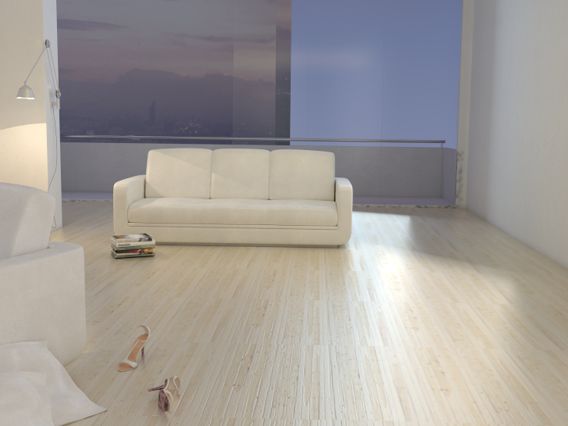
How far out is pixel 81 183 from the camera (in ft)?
34.9

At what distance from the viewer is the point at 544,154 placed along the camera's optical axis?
19.8 ft

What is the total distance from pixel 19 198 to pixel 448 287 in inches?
118

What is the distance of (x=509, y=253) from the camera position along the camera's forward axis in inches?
240

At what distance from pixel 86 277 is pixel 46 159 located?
225 centimetres

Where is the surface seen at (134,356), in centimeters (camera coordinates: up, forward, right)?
(-68, 330, -70)

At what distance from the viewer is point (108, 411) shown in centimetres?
274

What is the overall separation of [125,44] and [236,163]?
26.6 feet

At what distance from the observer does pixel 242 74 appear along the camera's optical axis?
922 cm

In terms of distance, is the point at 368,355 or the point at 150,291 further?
the point at 150,291

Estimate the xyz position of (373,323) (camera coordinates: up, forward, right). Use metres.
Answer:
(-0.63, 3.95, 0.51)

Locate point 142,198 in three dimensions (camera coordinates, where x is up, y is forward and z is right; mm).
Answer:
(136, 6698, -1360)

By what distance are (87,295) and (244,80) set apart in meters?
5.30

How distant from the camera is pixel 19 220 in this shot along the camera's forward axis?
291 centimetres

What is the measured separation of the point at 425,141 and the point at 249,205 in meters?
3.77

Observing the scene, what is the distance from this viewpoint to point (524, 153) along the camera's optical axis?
6.62 m

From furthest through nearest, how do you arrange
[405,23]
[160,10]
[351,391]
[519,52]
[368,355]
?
[160,10] > [405,23] > [519,52] > [368,355] > [351,391]

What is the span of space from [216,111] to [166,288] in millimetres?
10977

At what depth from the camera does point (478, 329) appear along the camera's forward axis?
151 inches

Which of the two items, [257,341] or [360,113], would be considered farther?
[360,113]

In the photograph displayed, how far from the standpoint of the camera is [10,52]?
6.73m

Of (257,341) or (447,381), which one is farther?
(257,341)

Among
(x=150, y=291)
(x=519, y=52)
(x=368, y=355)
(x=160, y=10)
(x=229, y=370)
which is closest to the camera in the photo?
(x=229, y=370)
